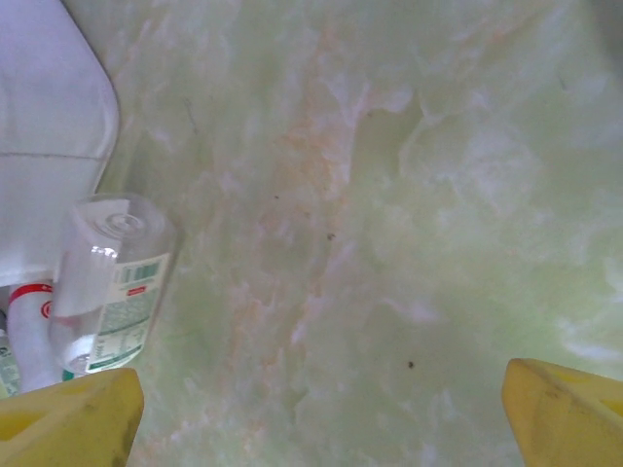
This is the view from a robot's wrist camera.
The photo places the spot at 436,168 at a depth of 15.8 cm.
When the spot at 605,233 and the white rounded-square box at 49,98 are compared by distance to the camera, the closer is the spot at 605,233.
The depth of the spot at 360,185 is 18.1 cm.
The spot at 342,135 sits 18.4 cm from the camera.
Comparing the spot at 264,346 with the spot at 398,70, the object at greater depth is the spot at 264,346.
Relative to the camera, the spot at 345,75 sits at a depth of 17.9 cm.
The distance separating the white rounded-square box at 49,98 and the spot at 436,168 is roughly 27.2 cm.
As the crow flies, the spot at 342,135 to the spot at 605,233 is 11.3 cm.
